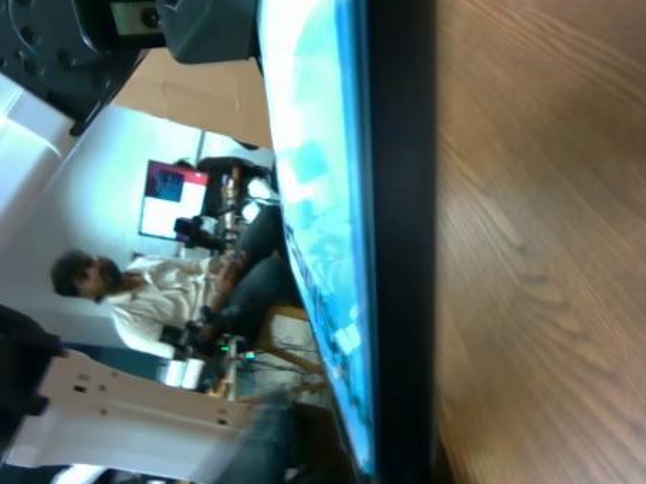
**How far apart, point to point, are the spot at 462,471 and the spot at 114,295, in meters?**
1.795 m

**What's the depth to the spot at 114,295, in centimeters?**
191.6 cm

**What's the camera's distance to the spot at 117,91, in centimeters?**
21.4 cm

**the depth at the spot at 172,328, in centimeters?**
186.7 cm

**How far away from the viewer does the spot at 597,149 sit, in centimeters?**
34.0 cm

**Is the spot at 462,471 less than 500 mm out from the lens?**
yes

